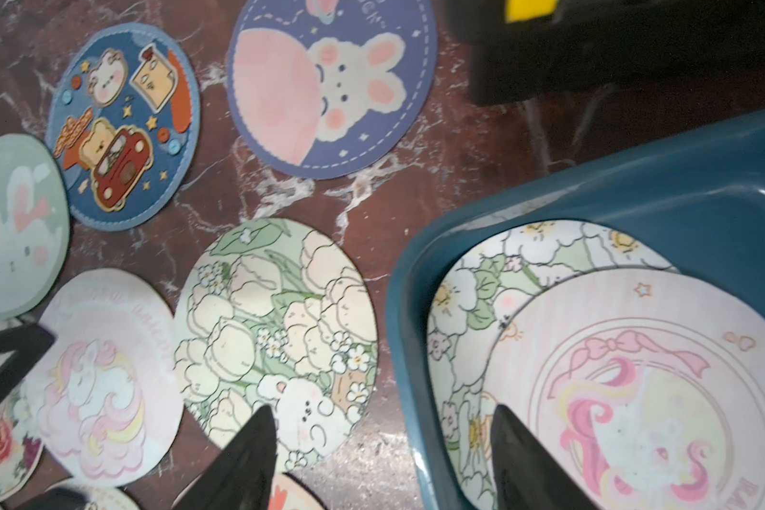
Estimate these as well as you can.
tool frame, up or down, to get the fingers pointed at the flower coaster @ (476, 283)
down

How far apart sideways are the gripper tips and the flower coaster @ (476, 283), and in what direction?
right by 0.063 m

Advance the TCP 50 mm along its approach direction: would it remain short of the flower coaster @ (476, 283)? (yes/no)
yes

